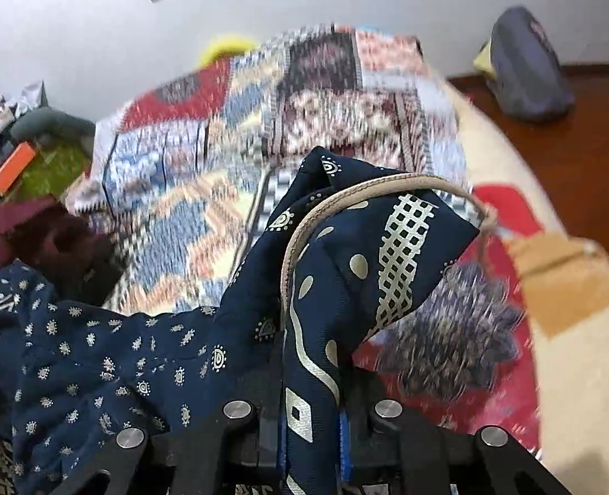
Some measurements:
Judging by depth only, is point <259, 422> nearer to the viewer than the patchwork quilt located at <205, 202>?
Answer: yes
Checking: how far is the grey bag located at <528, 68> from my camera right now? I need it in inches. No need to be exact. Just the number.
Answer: 37
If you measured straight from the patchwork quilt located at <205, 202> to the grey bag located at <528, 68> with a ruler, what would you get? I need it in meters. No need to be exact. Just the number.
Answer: 1.25
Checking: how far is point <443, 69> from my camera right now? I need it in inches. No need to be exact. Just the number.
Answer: 50
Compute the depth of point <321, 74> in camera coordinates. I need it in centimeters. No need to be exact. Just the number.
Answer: 51
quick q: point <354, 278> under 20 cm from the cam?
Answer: yes
